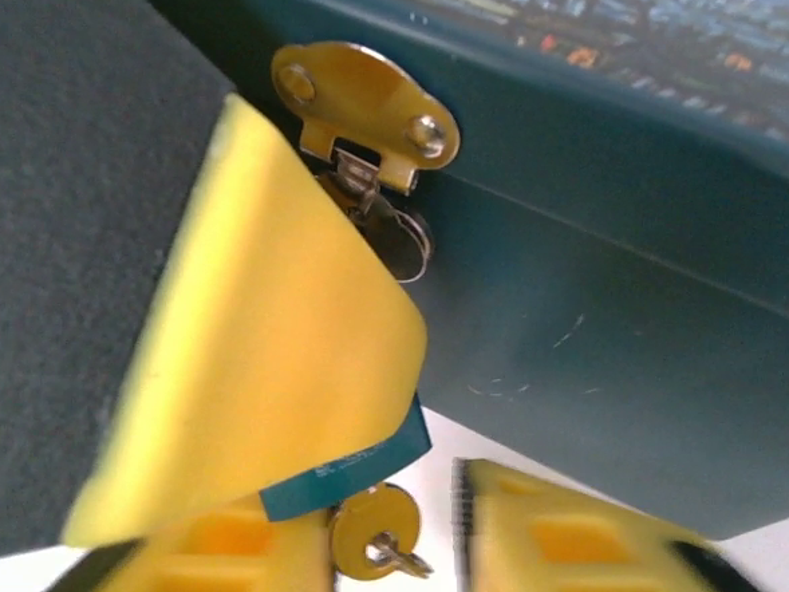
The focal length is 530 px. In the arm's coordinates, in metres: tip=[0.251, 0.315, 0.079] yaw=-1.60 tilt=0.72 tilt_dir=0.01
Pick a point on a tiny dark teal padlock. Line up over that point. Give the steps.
Tiny dark teal padlock: at (361, 466)
Where the gripper would land: (402, 484)
Error right in the image ≈ -0.005 m
Error up in the image ≈ 0.005 m
Image right, in the arm's axes = (cos(yaw), sin(yaw)) = (cos(-1.60), sin(-1.60)) = (-0.029, -1.000)
Image up, in the arm's axes = (-sin(yaw), cos(yaw)) = (1.000, -0.029)
Move = error right × image right + error up × image up = -0.005 × (-0.029, -1.000) + 0.005 × (1.000, -0.029) = (0.005, 0.005) m
Target = tip + move = (0.251, 0.315) + (0.005, 0.005) = (0.256, 0.320) m
Distance to move = √(0.005² + 0.005²) = 0.007 m
Lined up already (within 0.02 m)? 0.007 < 0.02, so yes
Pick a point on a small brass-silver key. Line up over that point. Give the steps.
Small brass-silver key: at (373, 529)
Where the gripper would land: (402, 484)
Error right in the image ≈ -0.004 m
Error up in the image ≈ -0.004 m
Image right, in the arm's axes = (cos(yaw), sin(yaw)) = (cos(-1.60), sin(-1.60)) = (-0.029, -1.000)
Image up, in the arm's axes = (-sin(yaw), cos(yaw)) = (1.000, -0.029)
Move = error right × image right + error up × image up = -0.004 × (-0.029, -1.000) + (-0.004) × (1.000, -0.029) = (-0.004, 0.004) m
Target = tip + move = (0.251, 0.315) + (-0.004, 0.004) = (0.247, 0.319) m
Distance to move = √((-0.004)² + 0.004²) = 0.006 m
Lined up already (within 0.02 m)? 0.006 < 0.02, so yes
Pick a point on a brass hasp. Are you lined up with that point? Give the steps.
Brass hasp: at (365, 106)
Where the gripper would land: (402, 484)
Error right in the image ≈ -0.004 m
Error up in the image ≈ 0.050 m
Image right, in the arm's axes = (cos(yaw), sin(yaw)) = (cos(-1.60), sin(-1.60)) = (-0.029, -1.000)
Image up, in the arm's axes = (-sin(yaw), cos(yaw)) = (1.000, -0.029)
Move = error right × image right + error up × image up = -0.004 × (-0.029, -1.000) + 0.050 × (1.000, -0.029) = (0.050, 0.003) m
Target = tip + move = (0.251, 0.315) + (0.050, 0.003) = (0.301, 0.318) m
Distance to move = √(0.050² + 0.003²) = 0.050 m
Lined up (within 0.02 m)? 0.050 ≥ 0.02, so no
